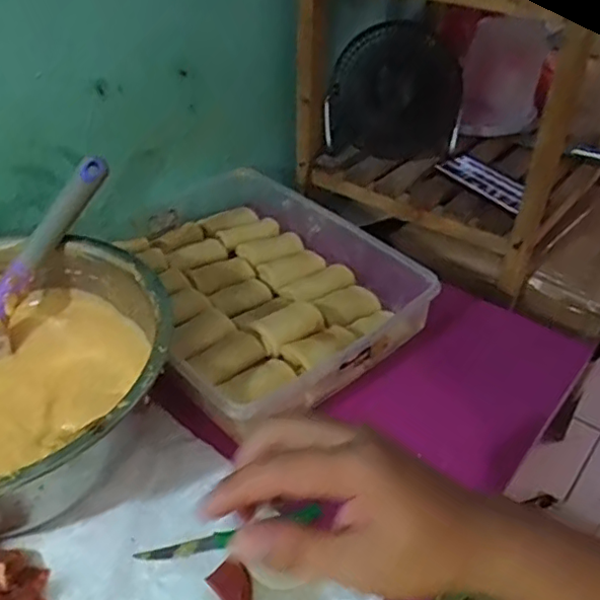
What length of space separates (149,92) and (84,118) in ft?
0.31

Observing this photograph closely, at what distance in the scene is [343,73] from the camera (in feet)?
3.21

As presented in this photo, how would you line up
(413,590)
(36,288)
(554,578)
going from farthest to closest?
(36,288) > (554,578) > (413,590)

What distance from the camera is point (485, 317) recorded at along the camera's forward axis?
0.71 m

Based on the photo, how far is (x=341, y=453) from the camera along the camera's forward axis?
297 millimetres

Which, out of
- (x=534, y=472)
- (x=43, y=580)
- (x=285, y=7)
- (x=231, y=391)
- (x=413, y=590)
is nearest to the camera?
(x=413, y=590)

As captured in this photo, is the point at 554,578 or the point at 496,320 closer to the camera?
the point at 554,578

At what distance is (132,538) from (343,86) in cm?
75.4

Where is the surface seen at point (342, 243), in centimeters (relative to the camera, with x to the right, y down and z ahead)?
(5.3, -7.1, 78.2)

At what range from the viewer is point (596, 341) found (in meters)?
0.80

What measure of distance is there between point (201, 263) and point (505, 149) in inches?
21.74

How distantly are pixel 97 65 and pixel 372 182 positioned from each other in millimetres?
413

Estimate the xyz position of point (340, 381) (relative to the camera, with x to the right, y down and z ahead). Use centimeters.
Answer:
(3.9, 8.0, 60.8)

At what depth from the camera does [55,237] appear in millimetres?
605

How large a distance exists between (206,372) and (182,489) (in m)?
0.11

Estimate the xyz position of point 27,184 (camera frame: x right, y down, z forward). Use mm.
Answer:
(-298, -126, 677)

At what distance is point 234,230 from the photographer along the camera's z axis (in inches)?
32.40

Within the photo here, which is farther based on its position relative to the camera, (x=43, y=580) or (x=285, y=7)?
(x=285, y=7)

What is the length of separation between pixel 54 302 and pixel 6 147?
0.17 meters

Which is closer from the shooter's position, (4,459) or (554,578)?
(554,578)

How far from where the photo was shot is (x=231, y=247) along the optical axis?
2.631 feet

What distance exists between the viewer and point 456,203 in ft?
2.75

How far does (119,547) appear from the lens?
495 mm
